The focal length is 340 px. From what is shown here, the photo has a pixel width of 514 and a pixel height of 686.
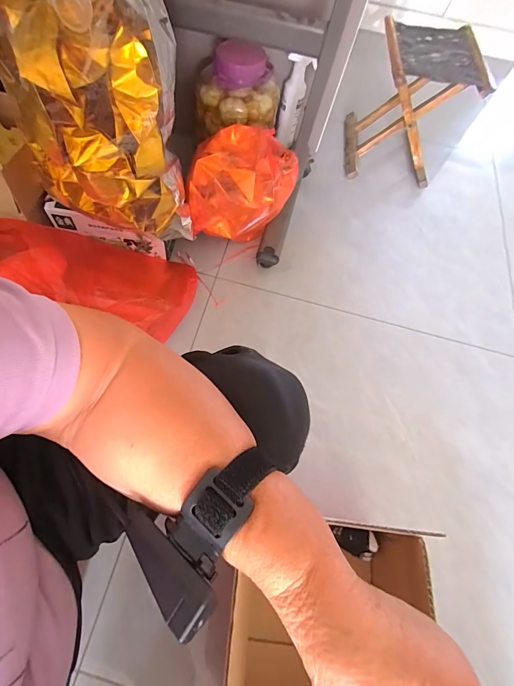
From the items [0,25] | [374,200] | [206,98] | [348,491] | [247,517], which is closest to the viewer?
[247,517]

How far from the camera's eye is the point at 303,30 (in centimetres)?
63.5

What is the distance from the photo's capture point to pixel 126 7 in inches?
16.57

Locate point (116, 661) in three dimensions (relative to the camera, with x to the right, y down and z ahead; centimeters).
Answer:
(-24.0, 52.8, 58.3)

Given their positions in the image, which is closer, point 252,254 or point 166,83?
point 166,83

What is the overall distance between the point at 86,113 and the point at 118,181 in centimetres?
11.5

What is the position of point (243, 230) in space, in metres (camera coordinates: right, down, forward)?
(-0.039, -0.278, 0.809)

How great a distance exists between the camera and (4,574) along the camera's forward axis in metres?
0.21

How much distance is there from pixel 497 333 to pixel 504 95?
4.695 feet

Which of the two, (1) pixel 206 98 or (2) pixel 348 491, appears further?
(1) pixel 206 98

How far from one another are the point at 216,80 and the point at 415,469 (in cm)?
97.3

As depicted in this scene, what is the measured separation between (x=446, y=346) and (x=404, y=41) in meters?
0.84

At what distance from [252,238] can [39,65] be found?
0.60 m

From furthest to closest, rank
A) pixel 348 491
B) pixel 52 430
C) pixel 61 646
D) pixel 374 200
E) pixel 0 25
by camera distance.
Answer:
pixel 374 200 > pixel 348 491 > pixel 0 25 > pixel 61 646 > pixel 52 430

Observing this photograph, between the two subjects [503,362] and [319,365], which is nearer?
[319,365]

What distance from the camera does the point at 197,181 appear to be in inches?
28.44

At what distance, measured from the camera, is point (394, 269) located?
0.96 meters

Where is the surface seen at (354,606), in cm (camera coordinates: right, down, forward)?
(4.8, 13.3, 18.9)

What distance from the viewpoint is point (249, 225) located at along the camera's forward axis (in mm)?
798

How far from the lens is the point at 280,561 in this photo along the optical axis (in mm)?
196

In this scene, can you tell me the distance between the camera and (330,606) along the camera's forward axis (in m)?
0.19

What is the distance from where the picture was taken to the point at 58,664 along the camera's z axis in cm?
26.7

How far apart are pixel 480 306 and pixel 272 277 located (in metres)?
0.55
